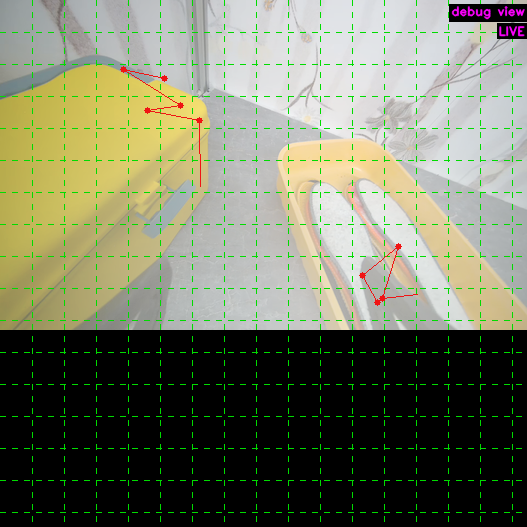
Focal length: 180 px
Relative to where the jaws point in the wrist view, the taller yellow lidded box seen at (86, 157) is 34 mm up.
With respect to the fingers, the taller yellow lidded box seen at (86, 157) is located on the left.
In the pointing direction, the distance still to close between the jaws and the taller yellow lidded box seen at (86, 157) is 53 mm.
